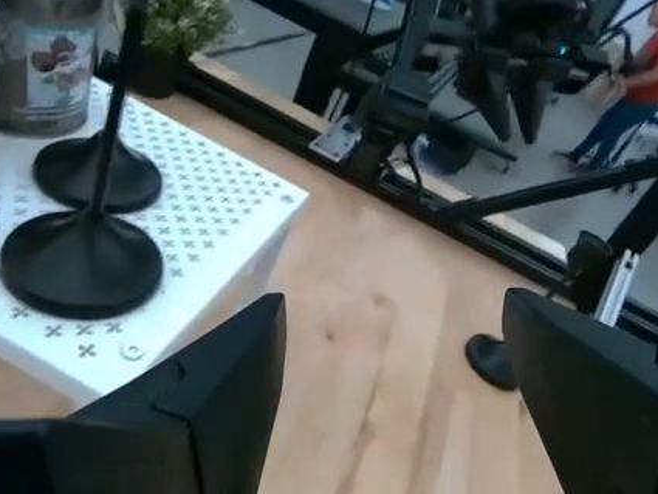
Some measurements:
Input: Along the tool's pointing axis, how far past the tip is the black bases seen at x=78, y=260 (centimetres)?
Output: 9.8
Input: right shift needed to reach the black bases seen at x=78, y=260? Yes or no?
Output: No
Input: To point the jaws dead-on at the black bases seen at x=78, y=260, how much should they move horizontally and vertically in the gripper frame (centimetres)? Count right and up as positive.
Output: [-12.5, -3.4]
